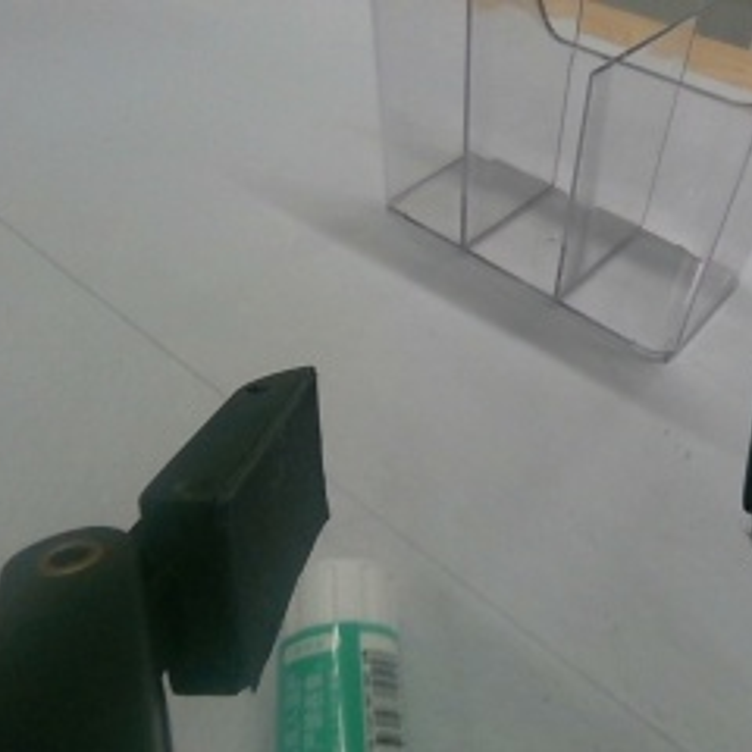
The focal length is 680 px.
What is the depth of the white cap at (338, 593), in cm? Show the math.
Physical size ≈ 1.2 cm
Opposite edges: (336, 558), (340, 618)
Size in pixels = √((340 - 336)² + (618 - 558)²) = 60 px
Distance from the camera = focal length × physical size / size in pixels = 680 × 1.2 / 60 = 13.6 cm
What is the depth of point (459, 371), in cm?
21.4
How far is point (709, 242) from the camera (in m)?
0.183
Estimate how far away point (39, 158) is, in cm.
28.5
